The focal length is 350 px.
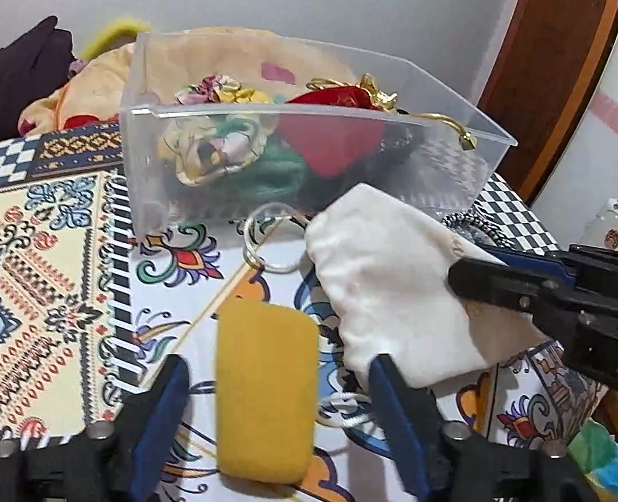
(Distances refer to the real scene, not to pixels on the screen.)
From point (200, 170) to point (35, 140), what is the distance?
0.632 feet

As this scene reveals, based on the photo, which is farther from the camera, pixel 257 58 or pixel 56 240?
pixel 257 58

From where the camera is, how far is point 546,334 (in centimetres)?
10.6

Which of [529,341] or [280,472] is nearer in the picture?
[280,472]

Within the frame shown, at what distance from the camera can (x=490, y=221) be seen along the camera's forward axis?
0.915 feet

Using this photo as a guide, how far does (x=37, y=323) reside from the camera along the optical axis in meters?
0.13

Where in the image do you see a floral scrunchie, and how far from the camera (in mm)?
(223, 93), 202 mm

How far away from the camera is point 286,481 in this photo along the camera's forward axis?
99 mm

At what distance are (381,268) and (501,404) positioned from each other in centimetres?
10.2

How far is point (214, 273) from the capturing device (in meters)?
0.17

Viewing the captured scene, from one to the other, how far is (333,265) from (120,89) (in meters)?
0.67

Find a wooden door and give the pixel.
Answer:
[562, 33]

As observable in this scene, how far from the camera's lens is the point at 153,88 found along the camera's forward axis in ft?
0.82

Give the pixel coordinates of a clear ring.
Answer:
[271,240]

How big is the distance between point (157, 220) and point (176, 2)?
4.903ft

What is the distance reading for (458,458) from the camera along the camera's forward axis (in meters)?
0.07

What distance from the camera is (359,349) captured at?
0.461 ft

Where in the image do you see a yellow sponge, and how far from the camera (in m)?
[266, 389], 0.108 m

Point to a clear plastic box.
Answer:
(433, 164)

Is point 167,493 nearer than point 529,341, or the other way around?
point 167,493

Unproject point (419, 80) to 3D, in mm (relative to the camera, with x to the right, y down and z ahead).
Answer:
(111, -168, 307)

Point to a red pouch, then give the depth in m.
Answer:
[338, 131], 0.172 m

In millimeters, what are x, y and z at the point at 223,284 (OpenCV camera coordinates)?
(-42, 16, 169)
